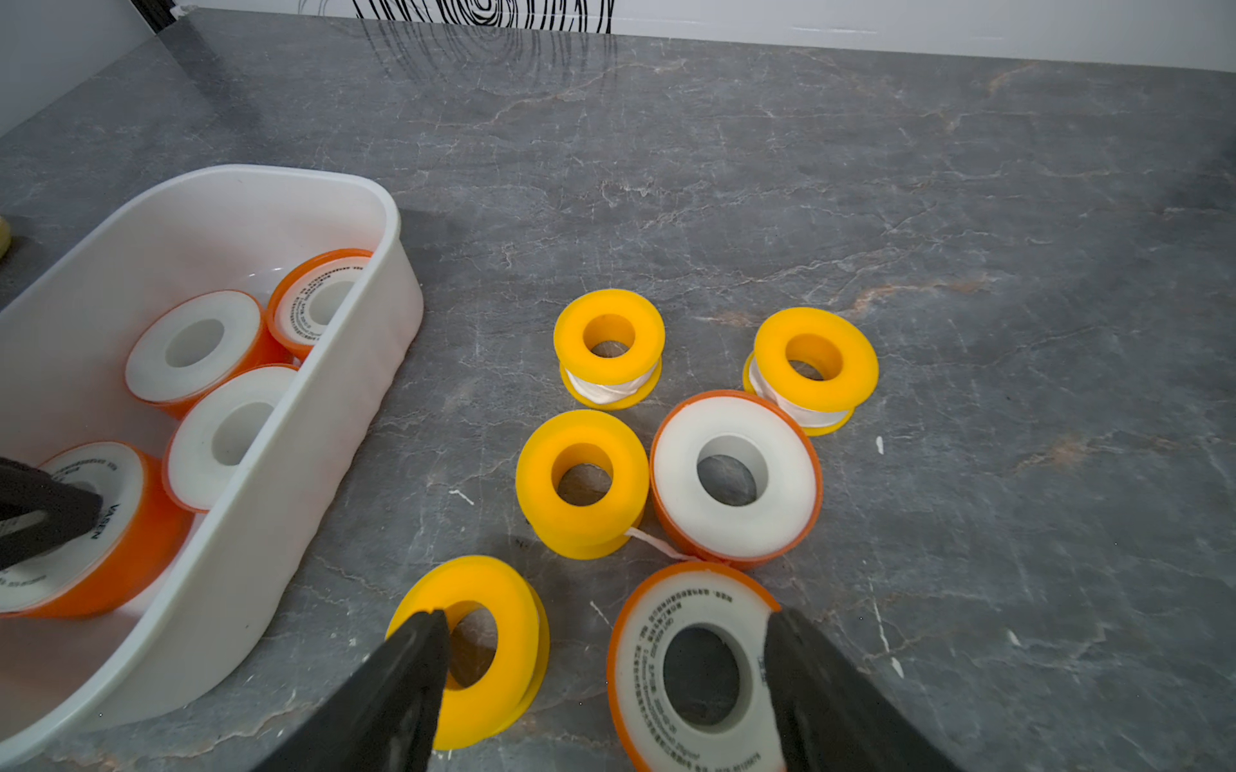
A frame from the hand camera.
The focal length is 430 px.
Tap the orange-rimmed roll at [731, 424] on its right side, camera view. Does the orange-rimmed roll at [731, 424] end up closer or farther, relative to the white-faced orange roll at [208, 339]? Closer
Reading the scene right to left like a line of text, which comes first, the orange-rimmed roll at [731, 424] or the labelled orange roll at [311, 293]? The orange-rimmed roll
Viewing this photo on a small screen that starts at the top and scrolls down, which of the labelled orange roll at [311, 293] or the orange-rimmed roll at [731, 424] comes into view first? The labelled orange roll
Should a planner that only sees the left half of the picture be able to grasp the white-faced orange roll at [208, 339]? Yes
